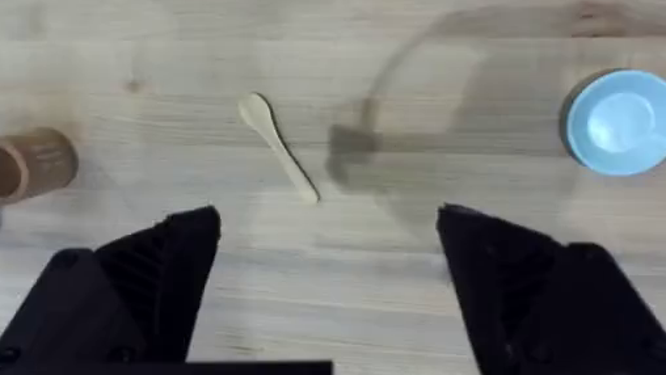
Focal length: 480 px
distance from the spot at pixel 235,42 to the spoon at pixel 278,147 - 9.6 cm
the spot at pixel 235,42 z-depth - 40.4 cm
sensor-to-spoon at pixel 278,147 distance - 41.5 cm
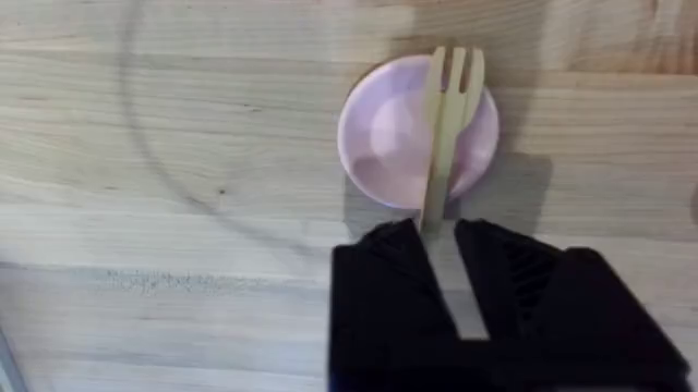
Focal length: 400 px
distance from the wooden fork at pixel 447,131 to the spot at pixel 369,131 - 3.9 cm
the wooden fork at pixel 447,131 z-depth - 19.8 cm
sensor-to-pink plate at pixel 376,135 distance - 20.6 cm
